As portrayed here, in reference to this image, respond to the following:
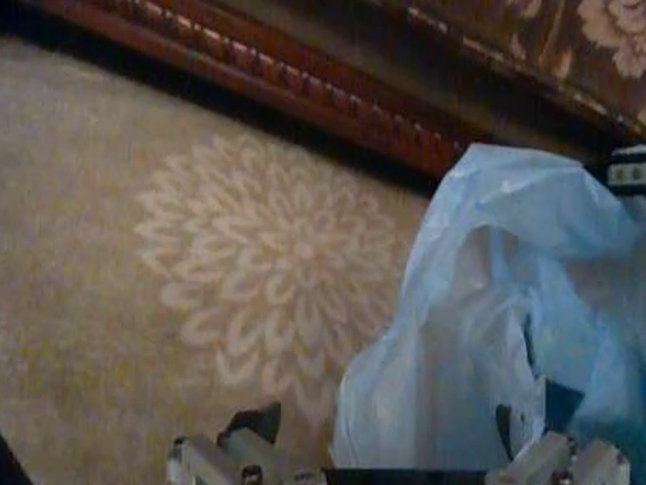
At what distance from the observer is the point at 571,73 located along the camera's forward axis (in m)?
0.664

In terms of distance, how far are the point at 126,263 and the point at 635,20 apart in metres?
0.746

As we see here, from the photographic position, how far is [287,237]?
27.03 inches

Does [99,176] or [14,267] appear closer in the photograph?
[14,267]

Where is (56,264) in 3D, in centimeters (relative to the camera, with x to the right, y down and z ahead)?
(-27.7, 1.8, 51.3)

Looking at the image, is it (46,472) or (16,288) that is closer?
(46,472)

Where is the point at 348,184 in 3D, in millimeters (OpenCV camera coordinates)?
(49, -77, 840)

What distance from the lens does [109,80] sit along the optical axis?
76.2 centimetres

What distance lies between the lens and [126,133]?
695 millimetres

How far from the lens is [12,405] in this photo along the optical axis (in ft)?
1.340

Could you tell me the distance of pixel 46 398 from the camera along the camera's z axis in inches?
16.62

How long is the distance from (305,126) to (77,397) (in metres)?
0.570

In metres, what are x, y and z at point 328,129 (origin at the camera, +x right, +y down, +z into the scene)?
(0.012, -0.139, 0.768)

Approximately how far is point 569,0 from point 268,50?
43.5cm

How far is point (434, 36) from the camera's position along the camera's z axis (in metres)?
0.642

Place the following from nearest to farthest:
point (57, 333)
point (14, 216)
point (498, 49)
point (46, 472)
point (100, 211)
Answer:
point (46, 472)
point (57, 333)
point (14, 216)
point (100, 211)
point (498, 49)

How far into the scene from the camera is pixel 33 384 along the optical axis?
1.395ft

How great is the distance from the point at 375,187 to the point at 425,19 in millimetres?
290

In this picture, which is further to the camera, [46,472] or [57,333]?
[57,333]

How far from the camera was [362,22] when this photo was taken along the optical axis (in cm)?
69.8

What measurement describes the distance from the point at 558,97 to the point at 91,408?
69.3 cm

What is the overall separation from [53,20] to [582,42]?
831 mm

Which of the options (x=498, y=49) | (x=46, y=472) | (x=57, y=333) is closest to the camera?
(x=46, y=472)
